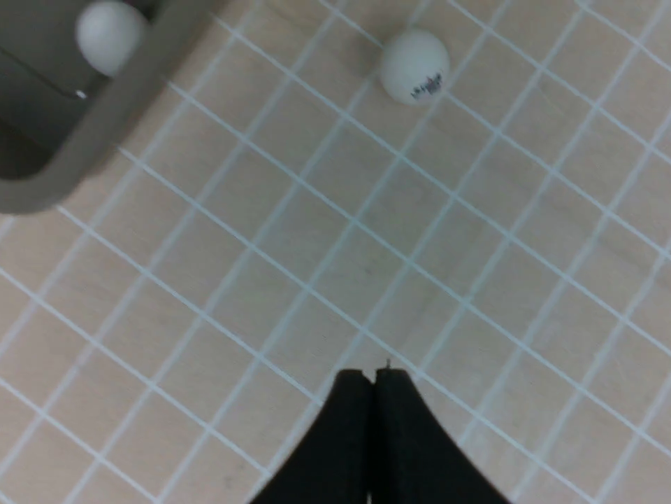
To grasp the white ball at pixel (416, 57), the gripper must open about 37 millimeters.
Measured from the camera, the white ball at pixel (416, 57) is 341 millimeters away.
